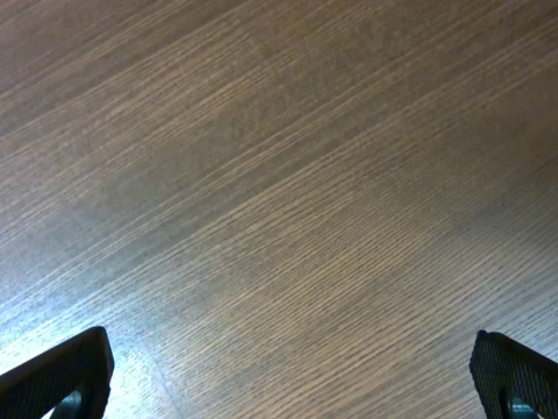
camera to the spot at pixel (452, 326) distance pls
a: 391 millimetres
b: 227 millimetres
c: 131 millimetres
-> b: 227 millimetres
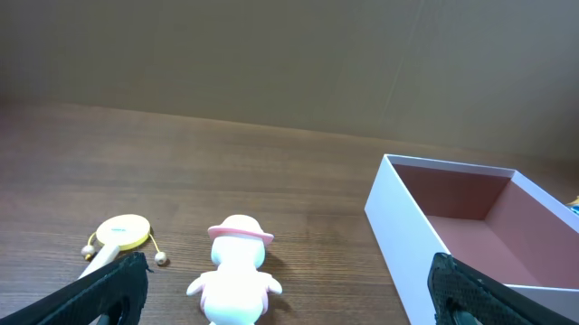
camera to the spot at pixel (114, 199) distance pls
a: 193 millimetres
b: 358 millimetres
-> b: 358 millimetres
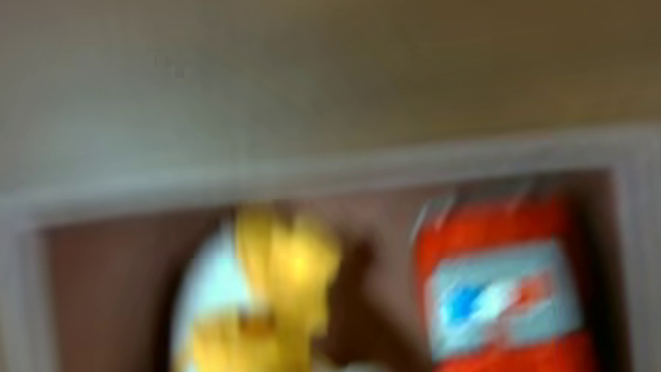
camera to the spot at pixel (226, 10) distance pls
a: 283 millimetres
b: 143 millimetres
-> a: 283 millimetres
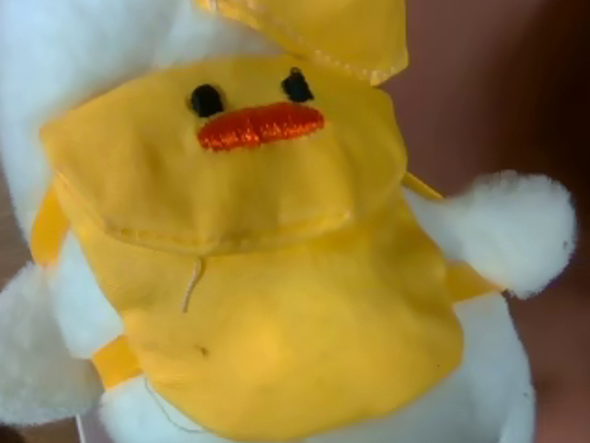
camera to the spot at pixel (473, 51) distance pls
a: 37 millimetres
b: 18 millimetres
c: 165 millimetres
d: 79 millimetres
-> c: 165 millimetres
